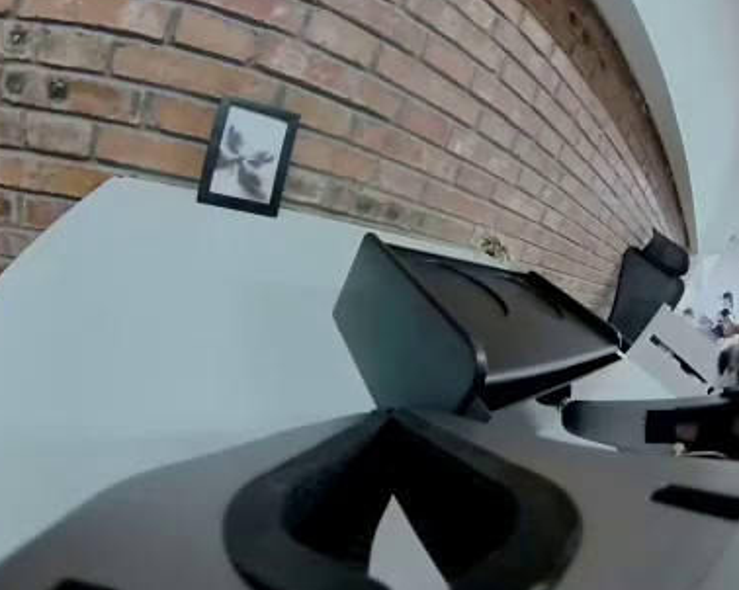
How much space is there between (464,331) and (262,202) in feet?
1.132

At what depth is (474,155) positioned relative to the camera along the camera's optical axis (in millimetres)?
529

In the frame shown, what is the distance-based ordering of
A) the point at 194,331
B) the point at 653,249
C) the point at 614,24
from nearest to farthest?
the point at 194,331
the point at 614,24
the point at 653,249

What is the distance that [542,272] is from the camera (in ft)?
2.893

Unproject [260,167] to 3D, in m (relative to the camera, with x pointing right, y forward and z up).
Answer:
(-0.150, 0.365, 0.172)

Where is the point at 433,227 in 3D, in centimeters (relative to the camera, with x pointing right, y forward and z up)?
(13.3, 59.3, 14.0)

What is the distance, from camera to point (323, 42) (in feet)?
1.061

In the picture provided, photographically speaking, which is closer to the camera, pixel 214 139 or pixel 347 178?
pixel 214 139

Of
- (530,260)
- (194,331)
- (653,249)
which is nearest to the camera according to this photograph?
(194,331)

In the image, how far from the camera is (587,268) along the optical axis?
1.036 meters

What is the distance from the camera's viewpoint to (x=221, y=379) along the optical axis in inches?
6.33

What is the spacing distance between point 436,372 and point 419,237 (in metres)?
0.484

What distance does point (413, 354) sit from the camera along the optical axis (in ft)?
0.513

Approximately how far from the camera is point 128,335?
15.4cm

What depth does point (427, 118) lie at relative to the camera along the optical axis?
0.448m

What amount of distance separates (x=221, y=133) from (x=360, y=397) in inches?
14.18

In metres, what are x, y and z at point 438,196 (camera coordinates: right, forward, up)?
(0.138, 0.553, 0.195)

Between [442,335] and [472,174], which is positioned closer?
[442,335]

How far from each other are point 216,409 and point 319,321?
112 mm

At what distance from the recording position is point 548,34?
41.6cm

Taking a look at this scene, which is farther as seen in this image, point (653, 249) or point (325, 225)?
point (653, 249)

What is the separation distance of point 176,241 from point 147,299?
0.320 feet

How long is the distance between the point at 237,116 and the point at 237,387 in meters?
0.347
